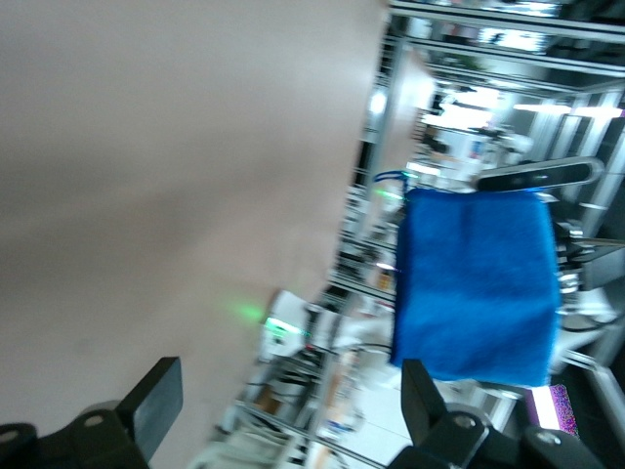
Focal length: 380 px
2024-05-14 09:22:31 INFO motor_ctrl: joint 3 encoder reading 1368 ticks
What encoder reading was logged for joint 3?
The logged encoder reading for joint 3 was 1368 ticks.

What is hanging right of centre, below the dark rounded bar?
Towel

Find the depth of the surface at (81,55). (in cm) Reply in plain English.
About 36.9 cm from the camera.

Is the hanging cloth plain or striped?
Plain

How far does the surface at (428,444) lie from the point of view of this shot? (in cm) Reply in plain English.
The camera is 9.5 cm from the surface at (428,444).

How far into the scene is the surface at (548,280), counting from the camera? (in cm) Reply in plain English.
It's 25.1 cm away.

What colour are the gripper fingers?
Black

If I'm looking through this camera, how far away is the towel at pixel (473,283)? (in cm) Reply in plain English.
25.8 cm.

